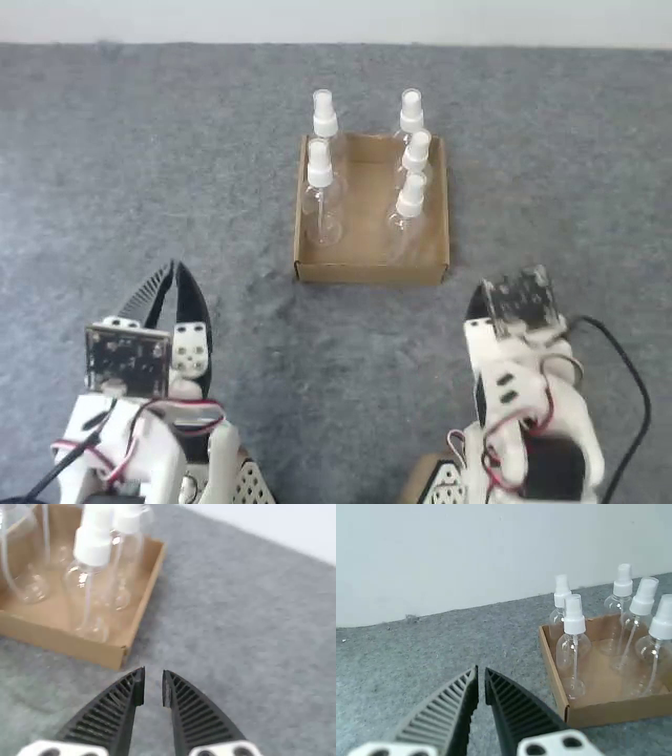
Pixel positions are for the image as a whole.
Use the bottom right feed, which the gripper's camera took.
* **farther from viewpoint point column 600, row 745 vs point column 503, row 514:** point column 503, row 514
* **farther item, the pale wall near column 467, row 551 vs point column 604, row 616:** the pale wall near column 467, row 551
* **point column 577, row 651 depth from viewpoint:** 29.1 centimeters
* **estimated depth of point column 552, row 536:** 53.1 centimeters
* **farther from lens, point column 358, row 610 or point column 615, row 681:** point column 358, row 610
